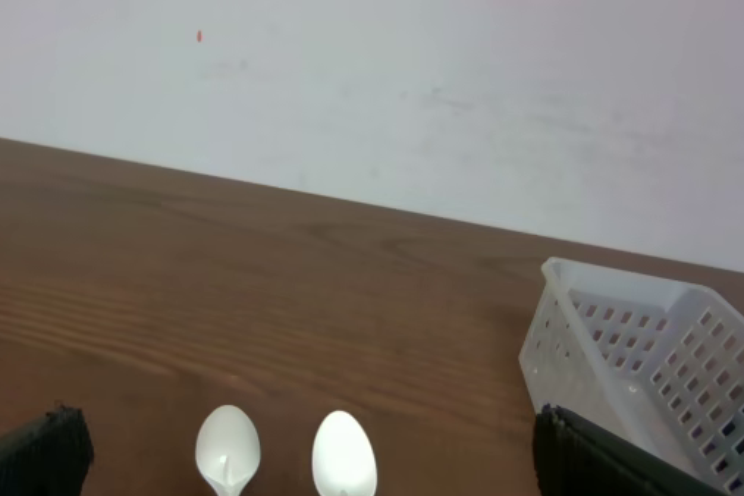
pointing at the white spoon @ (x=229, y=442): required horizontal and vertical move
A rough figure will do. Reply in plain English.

The sideways and vertical offset from the gripper's axis to the white spoon @ (x=229, y=442) is 44 millimeters to the left and 144 millimeters down.

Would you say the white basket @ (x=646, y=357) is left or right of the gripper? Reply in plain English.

Relative to the end effector, the white basket falls on the right.

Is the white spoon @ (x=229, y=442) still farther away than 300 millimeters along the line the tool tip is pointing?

No.

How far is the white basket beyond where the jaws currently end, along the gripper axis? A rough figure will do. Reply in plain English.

Depth-wise, along the approach, the white basket lies in front of the fingers by 237 millimeters.

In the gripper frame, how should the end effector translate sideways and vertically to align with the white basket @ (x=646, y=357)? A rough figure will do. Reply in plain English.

To center the white basket @ (x=646, y=357) on the tool axis, the gripper moves 273 millimeters to the right and 160 millimeters down.

